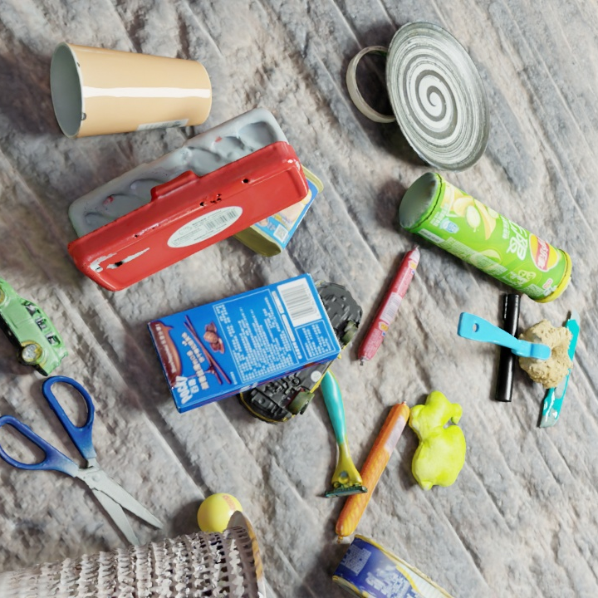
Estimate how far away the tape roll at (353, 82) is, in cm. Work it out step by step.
Edges: (368, 46), (377, 122)
Real size ~ 8.7 cm
Size in pixels = sqrt((377 - 368)**2 + (122 - 46)**2) = 77 px
Focal length ~ 760 px
Depth = focal length * real size / size in pixels = 760 * 8.7 / 77 = 85.9 cm
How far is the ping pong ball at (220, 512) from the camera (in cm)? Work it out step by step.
Edges: (197, 510), (243, 510)
Real size ~ 4.1 cm
Size in pixels = 243 - 197 = 46 px
Depth = focal length * real size / size in pixels = 760 * 4.1 / 46 = 67.7 cm
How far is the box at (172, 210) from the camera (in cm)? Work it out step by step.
Edges: (70, 257), (292, 146)
Real size ~ 21.4 cm
Size in pixels = sqrt((292 - 70)**2 + (257 - 146)**2) = 248 px
Depth = focal length * real size / size in pixels = 760 * 21.4 / 248 = 65.6 cm
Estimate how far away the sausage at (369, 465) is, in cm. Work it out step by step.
Edges: (406, 402), (338, 540)
Real size ~ 15.9 cm
Size in pixels = sqrt((406 - 338)**2 + (540 - 402)**2) = 154 px
Depth = focal length * real size / size in pixels = 760 * 15.9 / 154 = 78.5 cm
